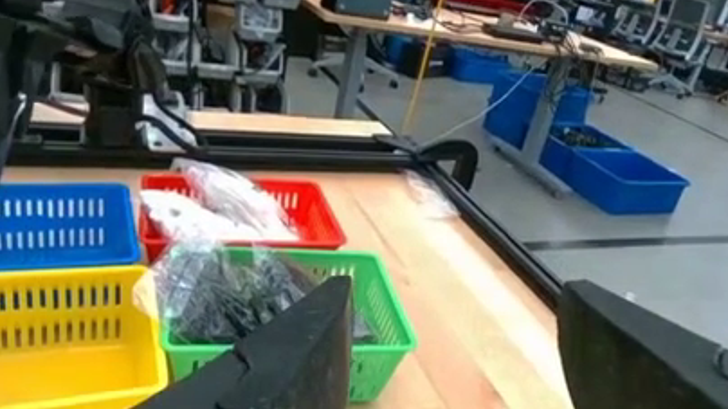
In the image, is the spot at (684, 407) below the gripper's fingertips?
yes
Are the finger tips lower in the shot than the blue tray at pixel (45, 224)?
yes
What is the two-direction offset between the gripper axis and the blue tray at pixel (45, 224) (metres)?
0.281 to the left, 0.118 down
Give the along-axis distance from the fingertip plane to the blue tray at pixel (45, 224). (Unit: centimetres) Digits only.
31.3
